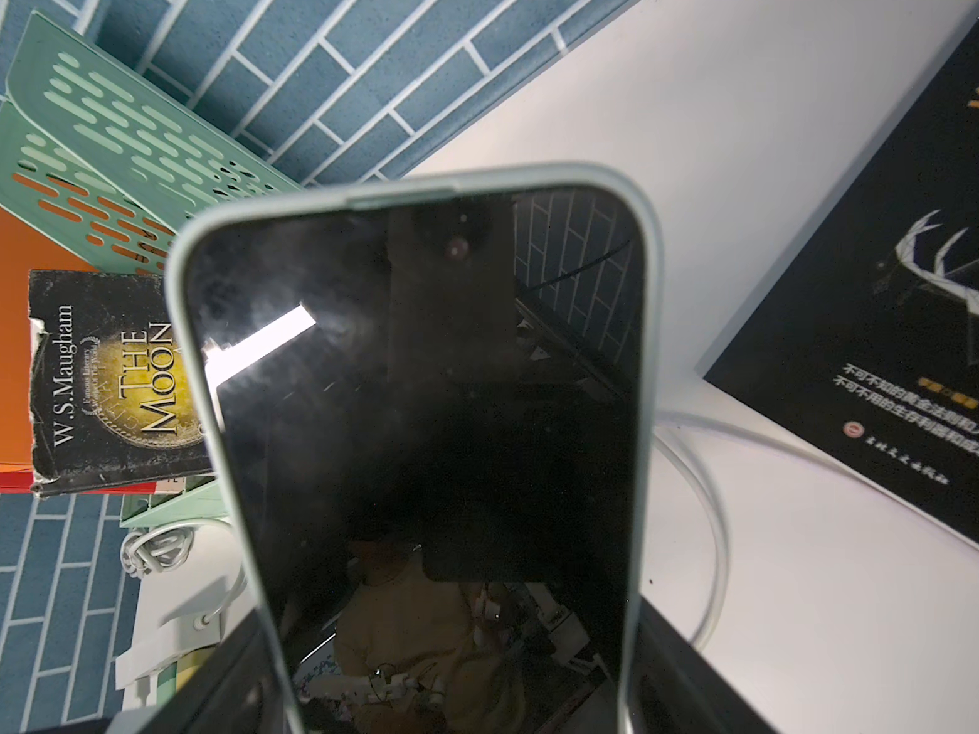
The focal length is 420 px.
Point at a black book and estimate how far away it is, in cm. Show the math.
Location: (116, 429)
Endpoints: (115, 275), (121, 485)
Size in pixels = sqrt((121 - 115)**2 + (485 - 275)**2) = 210 px
True size ~ 15.0 cm
Distance from the camera = focal length * true size / size in pixels = 420 * 15.0 / 210 = 30.0 cm
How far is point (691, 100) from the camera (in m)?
0.284
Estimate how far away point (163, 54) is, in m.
0.355
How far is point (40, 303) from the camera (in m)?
0.304
